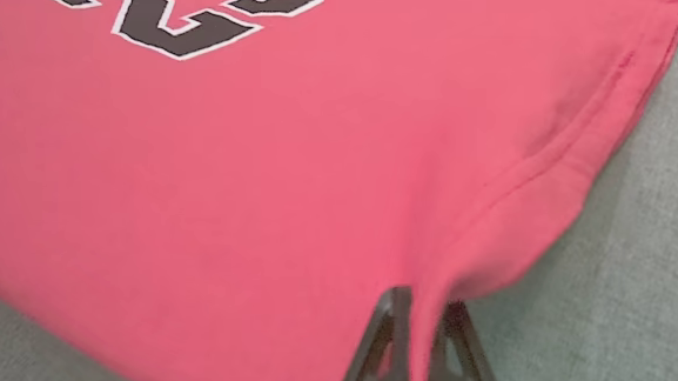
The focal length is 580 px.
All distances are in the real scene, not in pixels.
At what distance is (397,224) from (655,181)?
109 millimetres

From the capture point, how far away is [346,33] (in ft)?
0.787

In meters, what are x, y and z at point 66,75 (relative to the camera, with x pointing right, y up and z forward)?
(-0.092, 0.038, 0.215)

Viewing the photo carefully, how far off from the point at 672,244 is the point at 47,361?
20.8 centimetres

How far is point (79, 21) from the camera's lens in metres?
0.237

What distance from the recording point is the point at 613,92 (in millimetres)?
221

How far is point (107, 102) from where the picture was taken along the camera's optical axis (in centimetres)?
20.7

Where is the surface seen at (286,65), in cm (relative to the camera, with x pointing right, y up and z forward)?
(-1.9, 4.6, 22.4)

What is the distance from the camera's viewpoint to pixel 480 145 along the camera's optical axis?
182 millimetres

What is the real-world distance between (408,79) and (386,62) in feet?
0.044

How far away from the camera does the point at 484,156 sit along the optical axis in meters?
0.177

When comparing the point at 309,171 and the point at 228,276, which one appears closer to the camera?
the point at 228,276

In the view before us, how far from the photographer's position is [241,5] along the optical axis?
0.826 feet

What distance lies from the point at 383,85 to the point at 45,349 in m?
0.141

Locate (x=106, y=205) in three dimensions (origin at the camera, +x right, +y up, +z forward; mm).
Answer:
(-66, -5, 176)

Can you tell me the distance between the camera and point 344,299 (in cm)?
14.9

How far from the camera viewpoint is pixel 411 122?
0.198 meters

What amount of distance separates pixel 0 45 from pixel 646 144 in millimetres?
241

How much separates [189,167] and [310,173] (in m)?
0.037
